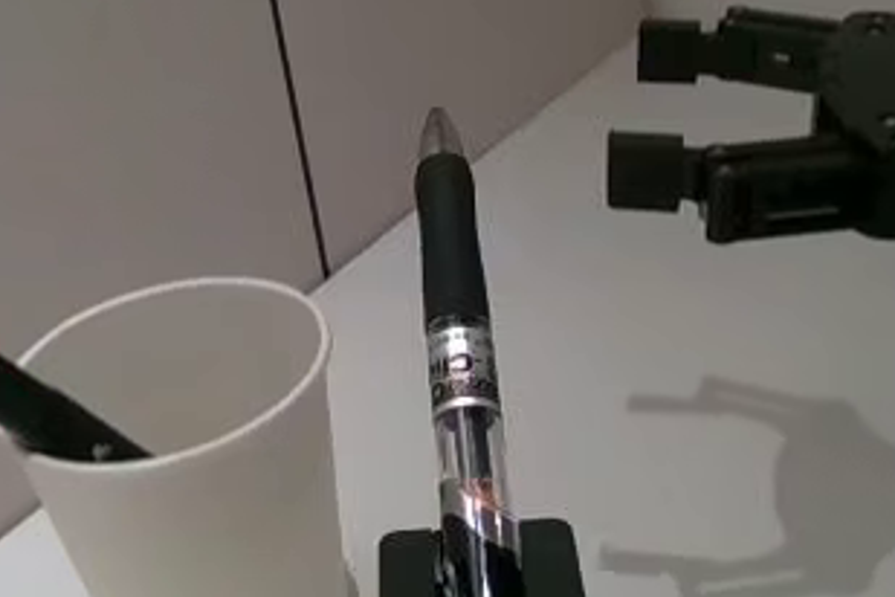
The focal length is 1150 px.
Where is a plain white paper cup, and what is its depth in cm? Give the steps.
Location: (207, 549)
Edge pixels: (55, 524), (335, 503)
Size in the image = √((335 - 55)² + (524 - 503)²) = 281 px
True size ≈ 7.4 cm
Distance from the camera = focal length · true size / size in the image = 1150 · 7.4 / 281 = 30.3 cm
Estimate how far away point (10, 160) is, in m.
0.409
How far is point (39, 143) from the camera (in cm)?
41.9
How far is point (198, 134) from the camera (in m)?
0.484
